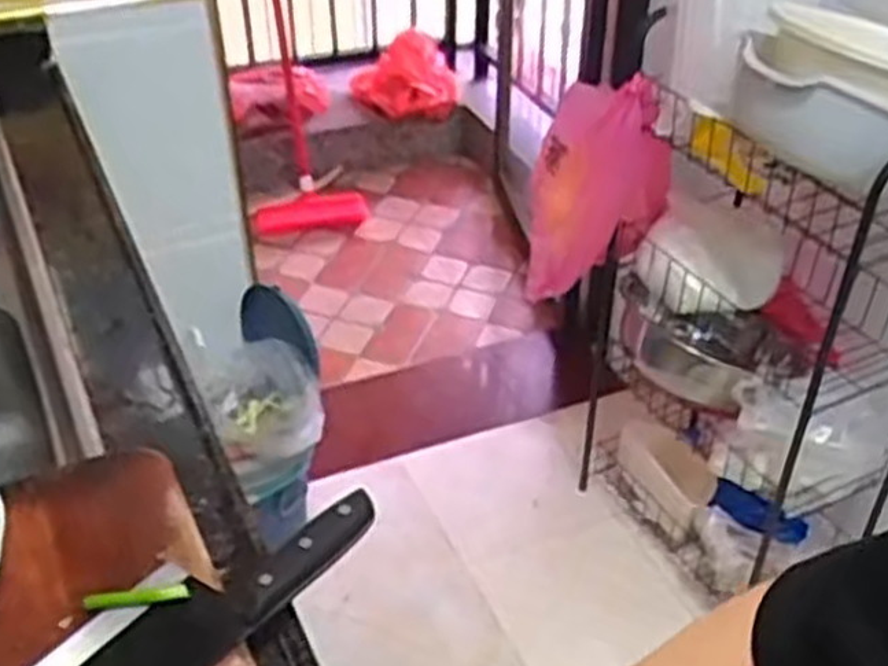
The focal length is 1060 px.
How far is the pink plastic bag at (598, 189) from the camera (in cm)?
156.1
